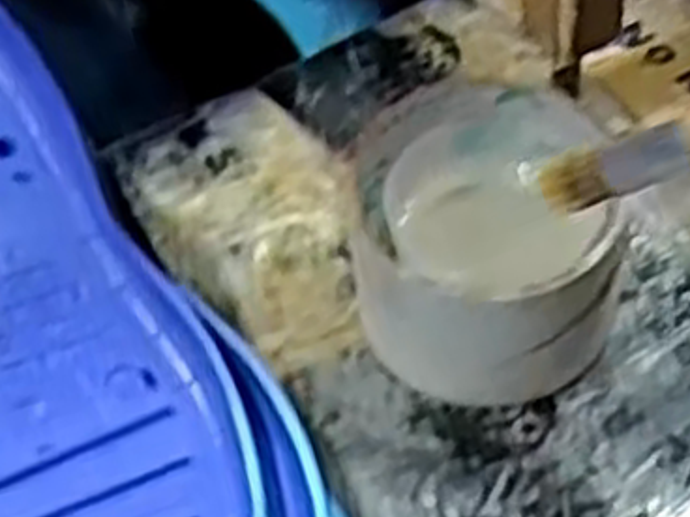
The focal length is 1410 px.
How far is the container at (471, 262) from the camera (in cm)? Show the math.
Endpoints: (485, 84), (485, 406)
True size ≈ 9.5 cm
Apparent size = 406 - 84 = 322 px
Distance from the camera = focal length · true size / apparent size = 1410 · 9.5 / 322 = 41.6 cm
